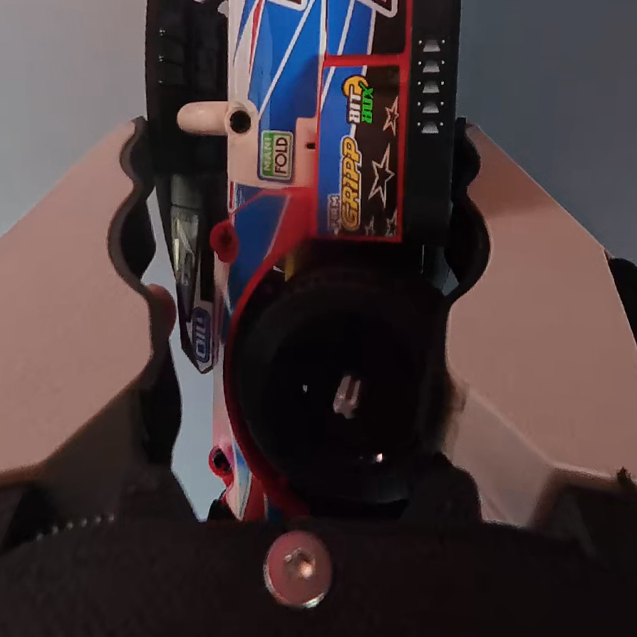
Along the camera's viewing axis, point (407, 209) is 10.2 cm out.
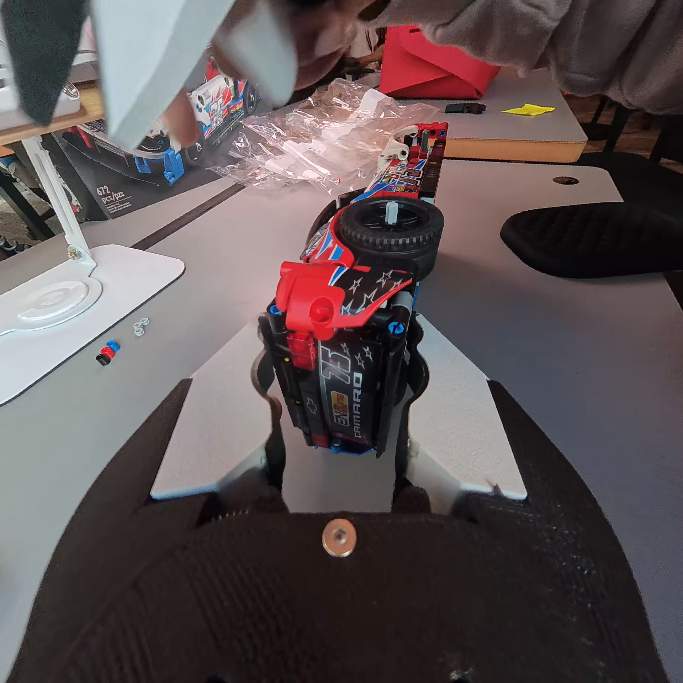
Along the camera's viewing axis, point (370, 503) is 16.4 cm out.
